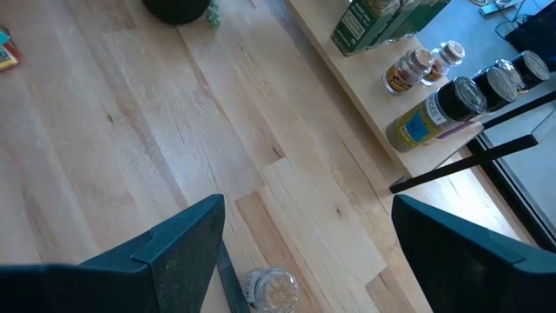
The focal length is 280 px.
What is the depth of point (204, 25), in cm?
38.6
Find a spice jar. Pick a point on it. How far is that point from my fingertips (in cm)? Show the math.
Where the fingertips would meet: at (310, 204), depth ≈ 10.9 cm
Spice jar: at (404, 74), depth ≈ 37.1 cm
Forward = object depth - fingertip depth = 37.1 - 10.9 = 26.2 cm
Right of the fingertips ≈ 15.1 cm
Down from the fingertips ≈ -12.8 cm
Distance = √(forward² + right² + down²) = √(26.2² + 15.1² + (-12.8)²) = 32.8 cm
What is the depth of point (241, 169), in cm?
32.8
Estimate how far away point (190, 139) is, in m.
0.320
